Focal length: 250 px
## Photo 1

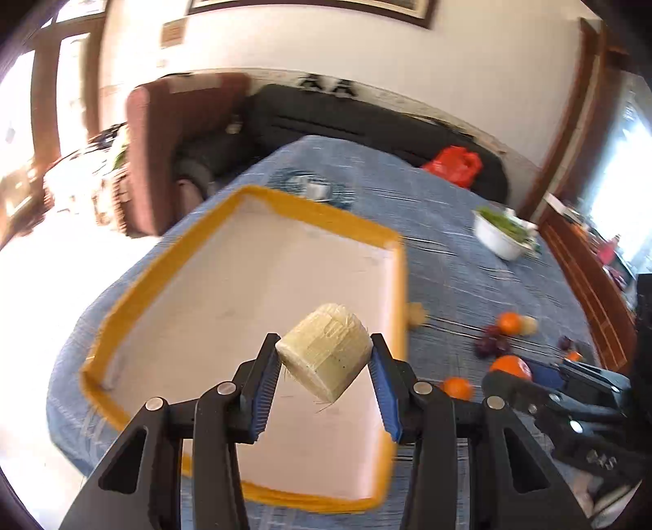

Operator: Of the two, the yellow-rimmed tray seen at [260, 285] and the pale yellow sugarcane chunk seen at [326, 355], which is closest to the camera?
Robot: pale yellow sugarcane chunk
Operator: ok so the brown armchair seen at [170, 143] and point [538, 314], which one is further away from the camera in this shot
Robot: brown armchair seen at [170, 143]
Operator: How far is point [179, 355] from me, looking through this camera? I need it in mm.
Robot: 182
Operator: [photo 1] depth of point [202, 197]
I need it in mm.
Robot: 1209
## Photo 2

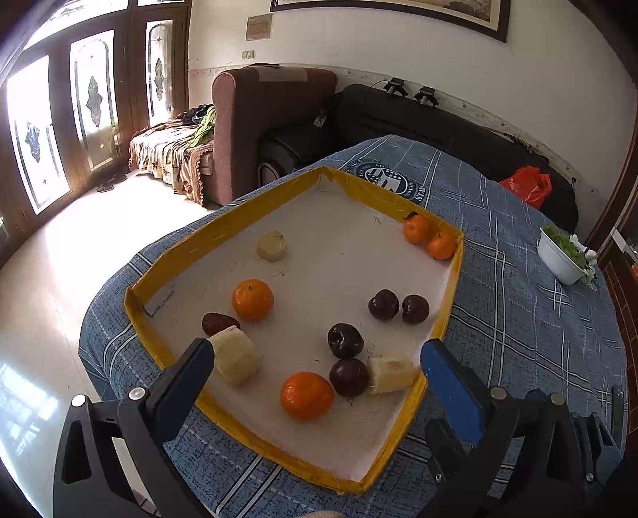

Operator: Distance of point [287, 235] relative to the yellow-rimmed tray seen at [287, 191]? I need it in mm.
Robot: 69
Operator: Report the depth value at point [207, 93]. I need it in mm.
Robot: 2152
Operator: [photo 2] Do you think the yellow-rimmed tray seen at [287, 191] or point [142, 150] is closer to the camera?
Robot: yellow-rimmed tray seen at [287, 191]
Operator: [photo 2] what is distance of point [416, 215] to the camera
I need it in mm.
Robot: 300
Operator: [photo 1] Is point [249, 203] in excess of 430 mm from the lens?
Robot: Nope.
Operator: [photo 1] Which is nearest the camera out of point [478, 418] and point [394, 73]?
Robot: point [478, 418]
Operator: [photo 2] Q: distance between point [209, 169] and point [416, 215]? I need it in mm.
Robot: 1466
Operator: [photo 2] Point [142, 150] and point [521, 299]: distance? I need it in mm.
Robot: 2604
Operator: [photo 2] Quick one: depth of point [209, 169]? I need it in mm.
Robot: 1372
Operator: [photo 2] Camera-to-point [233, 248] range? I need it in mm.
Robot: 256
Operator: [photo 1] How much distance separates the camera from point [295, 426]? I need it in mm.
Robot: 168
